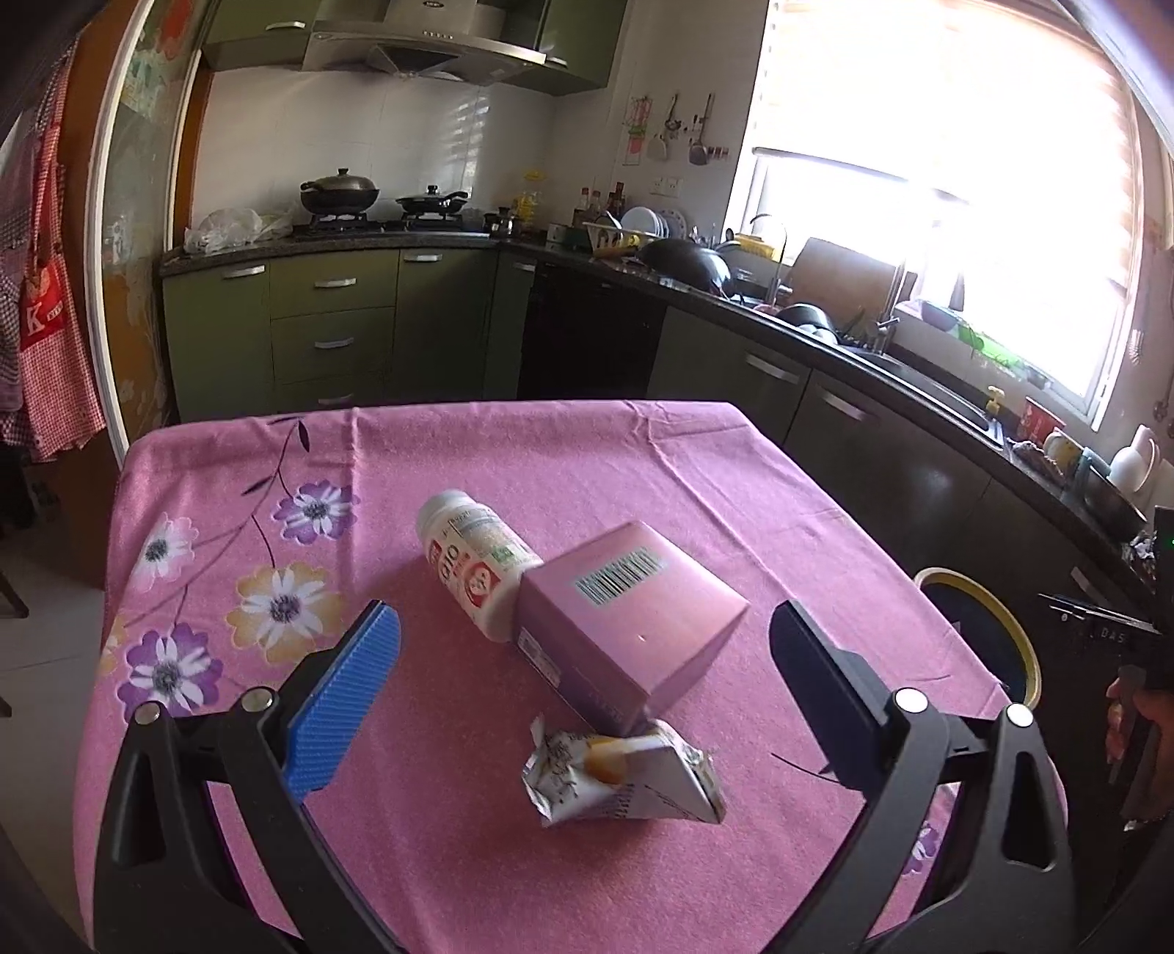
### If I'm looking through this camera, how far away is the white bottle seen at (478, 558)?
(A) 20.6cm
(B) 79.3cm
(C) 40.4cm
(A) 20.6cm

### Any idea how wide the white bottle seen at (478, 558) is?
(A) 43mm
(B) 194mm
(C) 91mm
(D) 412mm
(A) 43mm

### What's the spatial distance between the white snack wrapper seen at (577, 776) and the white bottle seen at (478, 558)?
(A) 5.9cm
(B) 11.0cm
(B) 11.0cm

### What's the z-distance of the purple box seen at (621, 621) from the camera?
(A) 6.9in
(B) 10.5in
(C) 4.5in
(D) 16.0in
(A) 6.9in

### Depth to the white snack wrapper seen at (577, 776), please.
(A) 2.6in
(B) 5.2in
(B) 5.2in

